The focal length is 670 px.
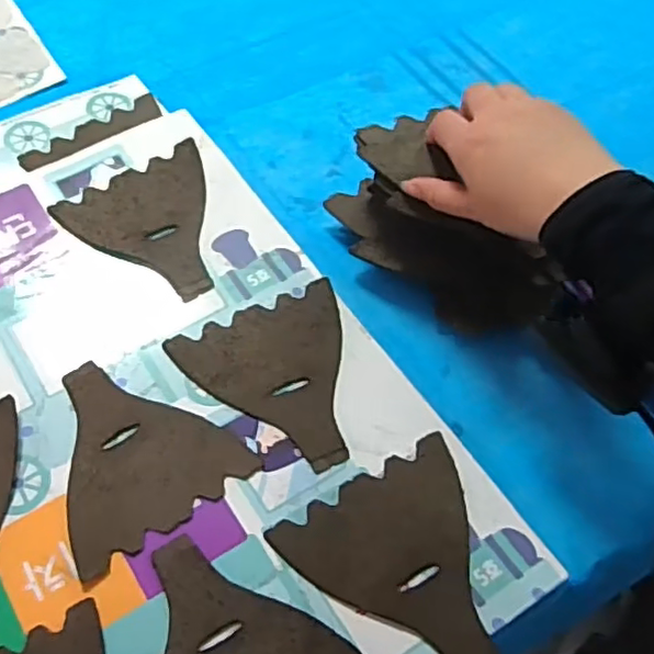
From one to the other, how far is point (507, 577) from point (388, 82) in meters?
0.44

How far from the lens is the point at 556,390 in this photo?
0.50 metres

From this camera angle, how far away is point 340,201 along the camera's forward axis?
1.789ft

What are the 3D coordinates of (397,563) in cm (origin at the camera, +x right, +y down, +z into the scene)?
(4.1, 14.6, 41.6)

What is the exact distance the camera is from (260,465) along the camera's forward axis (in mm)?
436

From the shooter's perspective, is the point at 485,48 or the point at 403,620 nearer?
the point at 403,620

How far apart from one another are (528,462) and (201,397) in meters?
0.23

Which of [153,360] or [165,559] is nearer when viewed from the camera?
[165,559]

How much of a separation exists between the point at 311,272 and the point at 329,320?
0.144ft

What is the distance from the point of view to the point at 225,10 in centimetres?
67.6

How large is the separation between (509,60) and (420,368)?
33.9cm

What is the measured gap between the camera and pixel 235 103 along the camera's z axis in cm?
61.3

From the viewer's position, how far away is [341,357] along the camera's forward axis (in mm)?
489

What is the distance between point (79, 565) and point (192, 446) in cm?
10.4

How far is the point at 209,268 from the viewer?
0.51 meters

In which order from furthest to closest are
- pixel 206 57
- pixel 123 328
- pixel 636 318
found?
pixel 206 57, pixel 123 328, pixel 636 318

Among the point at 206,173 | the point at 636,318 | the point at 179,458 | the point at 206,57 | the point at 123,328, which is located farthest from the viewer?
the point at 206,57

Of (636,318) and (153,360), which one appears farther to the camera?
(153,360)

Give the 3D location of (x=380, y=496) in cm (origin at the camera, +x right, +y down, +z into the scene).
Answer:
(3.2, 11.0, 43.7)

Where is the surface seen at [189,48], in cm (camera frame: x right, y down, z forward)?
(-13.5, -26.5, 64.2)

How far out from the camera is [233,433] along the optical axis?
1.456ft

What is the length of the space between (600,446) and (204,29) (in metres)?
0.51

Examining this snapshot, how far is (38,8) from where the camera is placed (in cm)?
65.0
